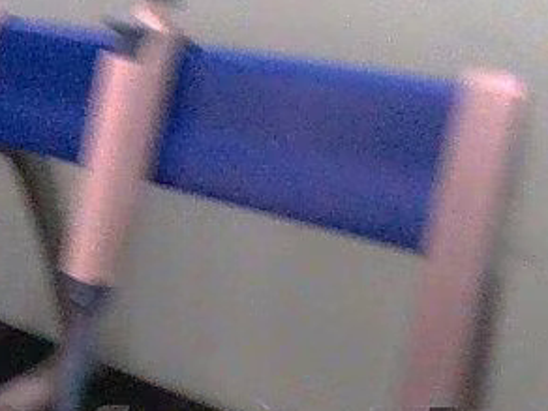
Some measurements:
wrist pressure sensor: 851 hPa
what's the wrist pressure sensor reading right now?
the wrist pressure sensor reads 851 hPa.

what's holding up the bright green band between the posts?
the band isn't green, it's blue, and it's stretched between two pinkish posts.

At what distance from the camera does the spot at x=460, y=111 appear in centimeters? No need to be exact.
roughly 28 centimeters

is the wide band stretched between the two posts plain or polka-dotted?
plain

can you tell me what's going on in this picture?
it's a blurry close-up of a wide blue band stretched between two pinkish posts, a bit like the back of a folding chair. behind it is a plain greyish surface, with a dark area along the bottom left.

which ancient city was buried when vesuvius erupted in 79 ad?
pompeii, along with nearby herculaneum

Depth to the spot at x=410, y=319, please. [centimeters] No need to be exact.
roughly 44 centimeters

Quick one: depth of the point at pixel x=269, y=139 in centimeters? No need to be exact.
roughly 32 centimeters

